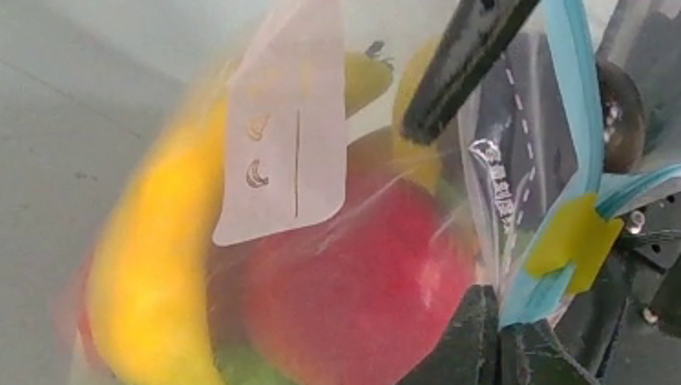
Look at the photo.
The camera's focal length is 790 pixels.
Question: From this vantage point, how far off is the point at (641, 362)?
A: 1.339 metres
B: 0.731 metres
C: 2.452 metres
D: 0.399 metres
Answer: D

Question: Check which of the point at (303, 358) and the point at (563, 270) is farther from the camera.
A: the point at (303, 358)
B: the point at (563, 270)
Answer: A

Question: I'd like the distance from the camera to the point at (223, 150).
A: 0.241 metres
B: 0.123 metres
C: 0.063 metres
D: 0.472 metres
Answer: A

Question: So how far away from us is the point at (73, 374) in this picture?
A: 0.035 metres
B: 0.326 metres
C: 0.155 metres
D: 0.074 metres
Answer: B

Question: What is the direct line distance between the point at (55, 269) and the point at (563, 270)?
A: 0.466 metres
B: 0.268 metres
C: 0.808 metres
D: 1.404 metres
Answer: B

